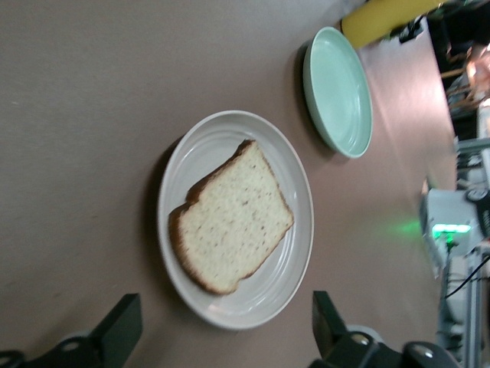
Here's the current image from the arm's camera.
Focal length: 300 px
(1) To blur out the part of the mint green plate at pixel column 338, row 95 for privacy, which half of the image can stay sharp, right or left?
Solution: left
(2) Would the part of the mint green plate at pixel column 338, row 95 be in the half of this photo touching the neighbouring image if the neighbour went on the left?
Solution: no
